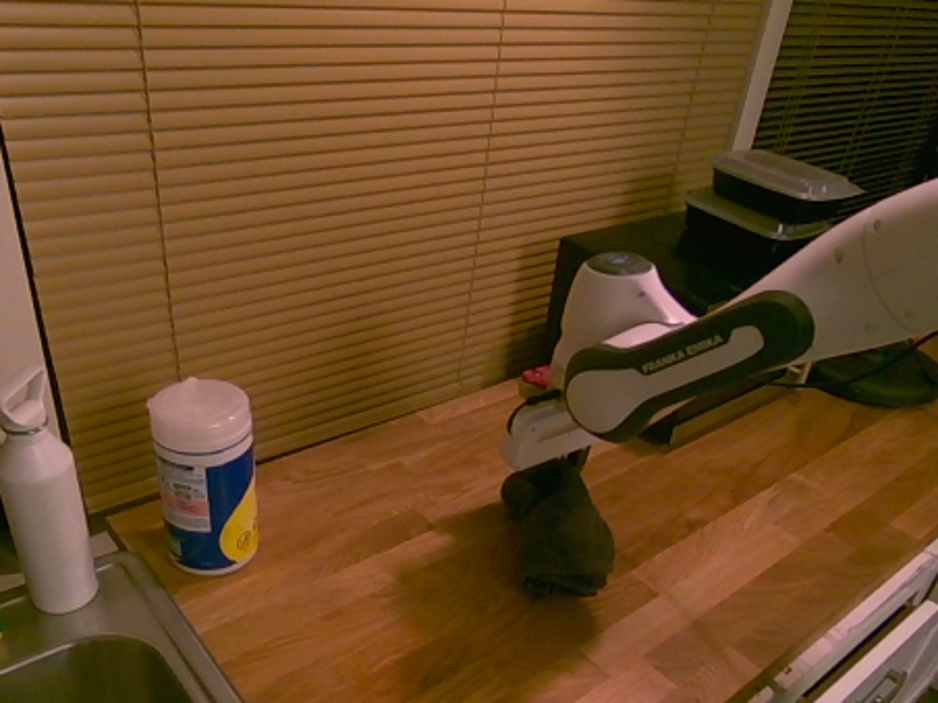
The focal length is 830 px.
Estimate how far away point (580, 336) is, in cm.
88.4
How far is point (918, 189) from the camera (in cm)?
60.8
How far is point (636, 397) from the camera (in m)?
0.760
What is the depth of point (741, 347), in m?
0.678
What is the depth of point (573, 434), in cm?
98.5
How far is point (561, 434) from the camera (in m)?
0.972
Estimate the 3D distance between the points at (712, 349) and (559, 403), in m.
0.275
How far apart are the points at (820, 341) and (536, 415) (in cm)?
34.3
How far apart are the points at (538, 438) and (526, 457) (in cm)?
2.7
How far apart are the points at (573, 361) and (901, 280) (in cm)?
29.3
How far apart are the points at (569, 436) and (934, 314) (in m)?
0.434
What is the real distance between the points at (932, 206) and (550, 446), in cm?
47.7
